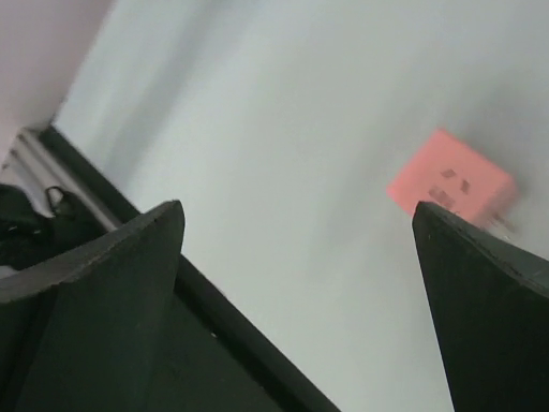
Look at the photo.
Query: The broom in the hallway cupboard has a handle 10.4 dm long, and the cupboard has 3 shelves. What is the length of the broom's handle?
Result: 10.4 dm
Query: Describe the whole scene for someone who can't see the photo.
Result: A slightly blurry view looks past two dark gripper fingers towards a plain white surface. A small, pinkish-red, block-like object with a few darker marks on it lies on the right. On the left, the surface has a dark edge, with some black and grey items beyond it.
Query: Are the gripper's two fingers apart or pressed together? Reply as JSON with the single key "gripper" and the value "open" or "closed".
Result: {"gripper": "open"}
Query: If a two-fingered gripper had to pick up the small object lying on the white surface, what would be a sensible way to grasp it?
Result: Gently pinch its opposite sides
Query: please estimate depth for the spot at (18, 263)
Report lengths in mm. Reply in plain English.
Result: Looking through the camera, the spot at (18, 263) is about 473mm away.
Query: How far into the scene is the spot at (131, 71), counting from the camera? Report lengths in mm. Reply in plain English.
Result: The camera is separated from the spot at (131, 71) by 672mm.
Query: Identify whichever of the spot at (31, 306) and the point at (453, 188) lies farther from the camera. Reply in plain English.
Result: Of the spot at (31, 306) and the point at (453, 188), the more remote from the camera is the point at (453, 188).
